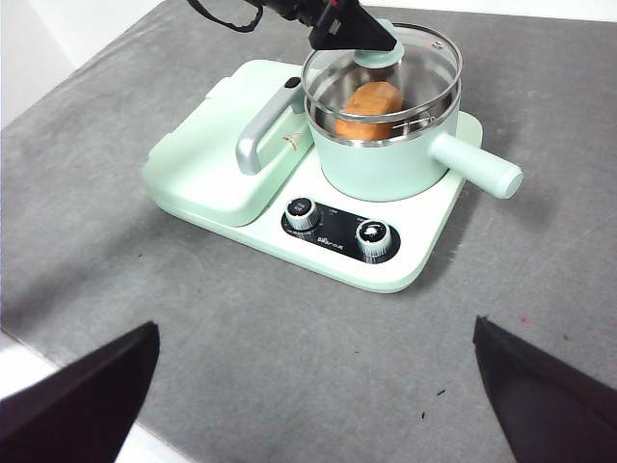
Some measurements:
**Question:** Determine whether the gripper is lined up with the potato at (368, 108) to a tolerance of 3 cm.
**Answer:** no

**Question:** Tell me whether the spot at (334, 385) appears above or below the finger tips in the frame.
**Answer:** Below.

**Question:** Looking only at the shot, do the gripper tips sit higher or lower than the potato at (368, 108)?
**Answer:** Lower.

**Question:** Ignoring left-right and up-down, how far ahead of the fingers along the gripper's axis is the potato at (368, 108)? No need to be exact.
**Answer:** Approximately 34 cm.

